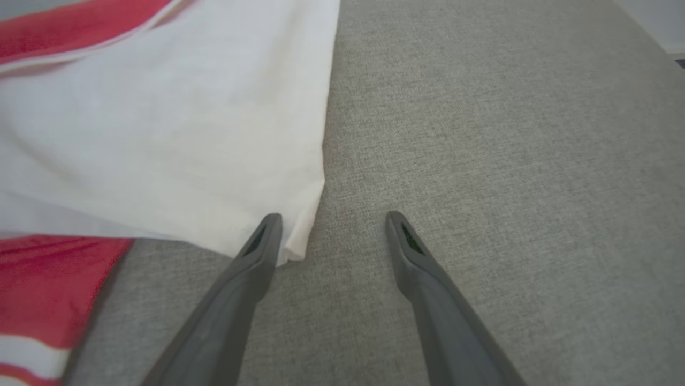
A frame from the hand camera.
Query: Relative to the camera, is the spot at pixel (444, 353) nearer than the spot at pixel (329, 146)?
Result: yep
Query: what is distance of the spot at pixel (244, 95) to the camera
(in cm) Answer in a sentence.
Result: From the viewpoint of this photo, the spot at pixel (244, 95) is 12.3 centimeters away.
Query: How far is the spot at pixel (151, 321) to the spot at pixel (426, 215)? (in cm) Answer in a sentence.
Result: Between the spot at pixel (151, 321) and the spot at pixel (426, 215), the distance is 11.1 centimeters.
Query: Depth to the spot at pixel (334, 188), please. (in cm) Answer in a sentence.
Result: Judging by eye, the spot at pixel (334, 188) is 11.2 centimeters from the camera.
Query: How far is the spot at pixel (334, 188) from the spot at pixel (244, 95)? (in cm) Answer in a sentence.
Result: The straight-line distance between the spot at pixel (334, 188) and the spot at pixel (244, 95) is 6.3 centimeters.
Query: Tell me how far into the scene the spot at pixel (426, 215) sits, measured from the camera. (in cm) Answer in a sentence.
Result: The spot at pixel (426, 215) appears at a camera distance of 10.9 centimeters.
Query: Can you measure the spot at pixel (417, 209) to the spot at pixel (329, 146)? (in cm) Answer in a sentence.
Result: The Euclidean distance from the spot at pixel (417, 209) to the spot at pixel (329, 146) measures 4.8 centimeters.
